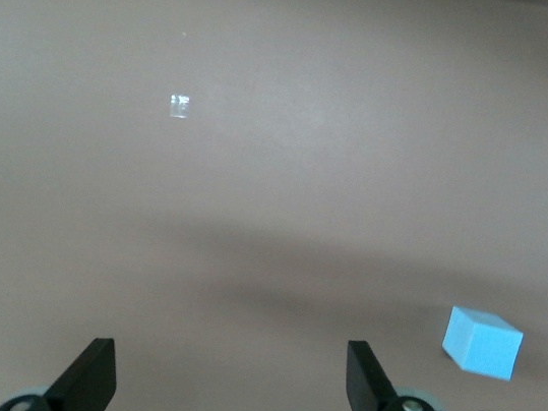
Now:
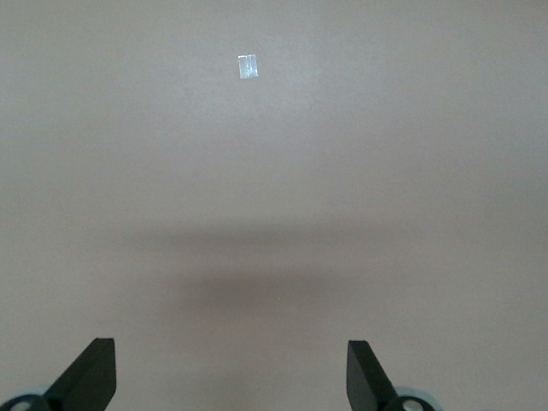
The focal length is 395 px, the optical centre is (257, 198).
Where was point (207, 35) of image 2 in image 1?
[141, 66]
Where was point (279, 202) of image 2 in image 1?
[175, 248]
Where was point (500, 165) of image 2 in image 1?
[407, 268]
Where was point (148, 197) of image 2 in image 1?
[49, 210]
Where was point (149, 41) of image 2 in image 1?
[83, 58]
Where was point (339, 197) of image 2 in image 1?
[236, 259]
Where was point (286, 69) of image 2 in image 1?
[210, 118]
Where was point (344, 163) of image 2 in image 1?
[248, 225]
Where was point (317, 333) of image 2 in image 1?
[186, 389]
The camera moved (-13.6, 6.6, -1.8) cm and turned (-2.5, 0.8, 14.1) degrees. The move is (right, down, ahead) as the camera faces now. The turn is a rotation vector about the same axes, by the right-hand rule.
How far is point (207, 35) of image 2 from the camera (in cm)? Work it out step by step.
Match in image 1: (141, 66)
Lens distortion: small
Without the rotation = (141, 66) rotated by (2.5, -0.8, -14.1) degrees = (102, 80)
Shift in x = 102 − 207 = -105 px
Pixels from centre = 102 − 257 = -155 px
Depth = (focal length × move right − pixels from centre × move ahead) ÷ shift = (395 × (-13.6) − (-155) × (-1.8)) ÷ (-105) = (-5372 − 279) ÷ (-105) = -5651 ÷ (-105) = 53.8 cm
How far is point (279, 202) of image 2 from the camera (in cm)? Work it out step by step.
Match in image 1: (175, 248)
Lens distortion: small
Without the rotation = (175, 248) rotated by (2.5, -0.8, -14.1) degrees = (182, 250)
Shift in x = 182 − 279 = -97 px
Pixels from centre = 182 − 257 = -75 px
Depth = (focal length × move right − pixels from centre × move ahead) ÷ shift = (395 × (-13.6) − (-75) × (-1.8)) ÷ (-97) = (-5372 − 135) ÷ (-97) = -5507 ÷ (-97) = 56.8 cm
